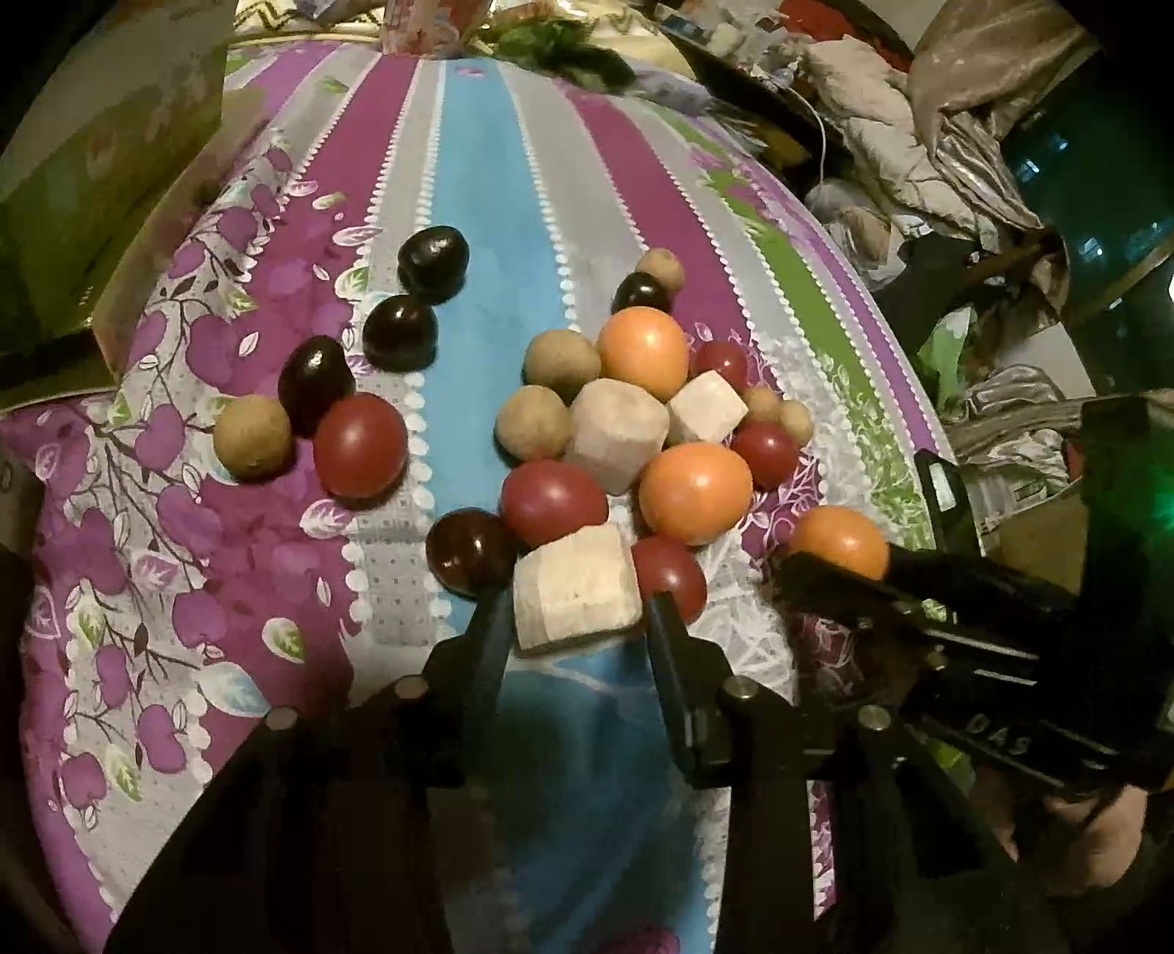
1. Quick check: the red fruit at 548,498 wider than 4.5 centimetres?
nope
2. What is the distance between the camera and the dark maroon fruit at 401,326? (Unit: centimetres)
~12.7 centimetres
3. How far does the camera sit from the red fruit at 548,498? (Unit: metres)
~0.119 metres
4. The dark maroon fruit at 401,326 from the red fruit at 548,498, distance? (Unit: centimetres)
~7.3 centimetres
